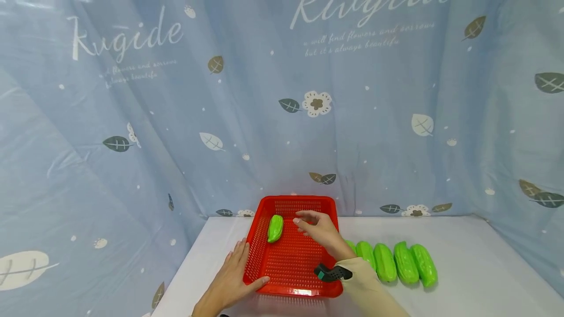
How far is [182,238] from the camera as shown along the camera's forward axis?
691 millimetres

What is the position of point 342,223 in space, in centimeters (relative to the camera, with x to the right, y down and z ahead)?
(21.5, 26.2, 74.5)

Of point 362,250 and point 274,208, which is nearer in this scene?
point 362,250

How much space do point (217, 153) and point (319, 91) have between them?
1.244ft

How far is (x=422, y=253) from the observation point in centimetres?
56.5

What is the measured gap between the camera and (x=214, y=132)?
625mm

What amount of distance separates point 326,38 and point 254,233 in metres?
0.607

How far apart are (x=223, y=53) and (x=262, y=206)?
1.721 feet

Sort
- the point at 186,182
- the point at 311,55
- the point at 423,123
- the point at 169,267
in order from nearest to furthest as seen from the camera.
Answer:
the point at 311,55, the point at 423,123, the point at 169,267, the point at 186,182

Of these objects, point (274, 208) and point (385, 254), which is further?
point (274, 208)

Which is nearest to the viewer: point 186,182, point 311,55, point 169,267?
point 311,55

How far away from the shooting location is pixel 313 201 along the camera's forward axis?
72.2 cm

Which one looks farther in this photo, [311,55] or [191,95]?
[191,95]

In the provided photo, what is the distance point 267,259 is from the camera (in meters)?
0.629

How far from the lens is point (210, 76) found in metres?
0.540

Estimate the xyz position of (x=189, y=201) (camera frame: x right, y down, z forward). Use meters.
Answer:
(-0.361, 0.183, 0.774)

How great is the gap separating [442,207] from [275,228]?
577 mm

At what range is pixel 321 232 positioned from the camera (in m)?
0.444

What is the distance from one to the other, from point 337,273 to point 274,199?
0.381 metres

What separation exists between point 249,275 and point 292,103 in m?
0.533

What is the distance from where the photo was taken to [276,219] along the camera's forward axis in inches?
28.62

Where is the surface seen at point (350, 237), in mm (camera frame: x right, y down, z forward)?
(222, 292, 681)

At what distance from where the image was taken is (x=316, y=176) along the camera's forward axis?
2.260 ft
